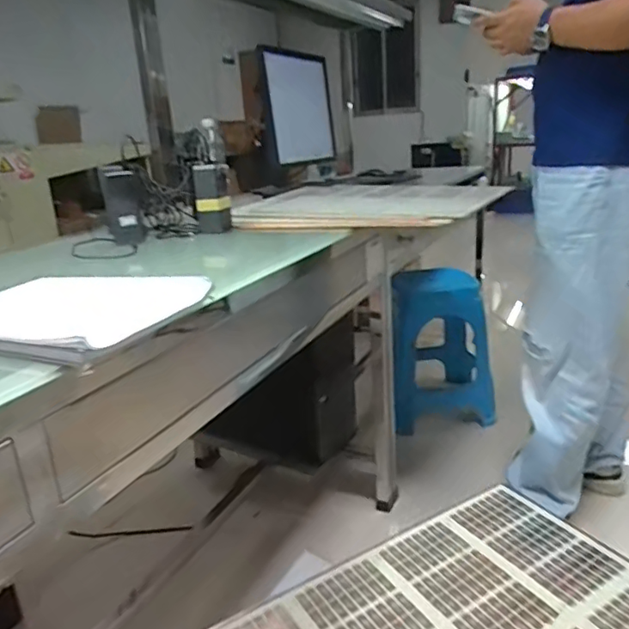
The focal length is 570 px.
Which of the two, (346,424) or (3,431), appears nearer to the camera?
(3,431)

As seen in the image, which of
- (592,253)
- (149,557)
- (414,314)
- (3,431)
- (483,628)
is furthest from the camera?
(414,314)

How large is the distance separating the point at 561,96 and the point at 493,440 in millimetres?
1073

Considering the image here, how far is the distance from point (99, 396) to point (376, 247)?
72.7cm

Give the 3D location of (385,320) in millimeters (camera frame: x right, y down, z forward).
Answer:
(169, 13, 1355)

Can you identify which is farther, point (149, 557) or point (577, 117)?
point (149, 557)

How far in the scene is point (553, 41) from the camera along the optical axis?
1104 mm

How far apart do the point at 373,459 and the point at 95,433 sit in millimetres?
977

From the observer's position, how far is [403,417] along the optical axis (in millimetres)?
1820

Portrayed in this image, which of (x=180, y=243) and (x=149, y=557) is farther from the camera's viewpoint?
(x=149, y=557)

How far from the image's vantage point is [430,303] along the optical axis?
1.85 metres

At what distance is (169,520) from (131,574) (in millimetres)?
248

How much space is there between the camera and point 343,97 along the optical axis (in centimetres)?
247.2

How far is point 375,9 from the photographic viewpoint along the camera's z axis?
2139mm

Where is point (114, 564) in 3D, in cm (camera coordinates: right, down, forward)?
(-46.5, 58.3, 132.4)

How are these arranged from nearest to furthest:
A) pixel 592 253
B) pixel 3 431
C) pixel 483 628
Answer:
1. pixel 3 431
2. pixel 483 628
3. pixel 592 253

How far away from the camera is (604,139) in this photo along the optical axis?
1155mm

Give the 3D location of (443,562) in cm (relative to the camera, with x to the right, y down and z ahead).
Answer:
(14.5, 27.8, 63.7)

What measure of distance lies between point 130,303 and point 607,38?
0.99 m

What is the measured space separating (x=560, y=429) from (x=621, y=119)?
63.5cm

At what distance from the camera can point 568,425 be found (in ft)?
3.87

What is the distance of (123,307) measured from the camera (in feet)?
2.74

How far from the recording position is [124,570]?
132.8cm
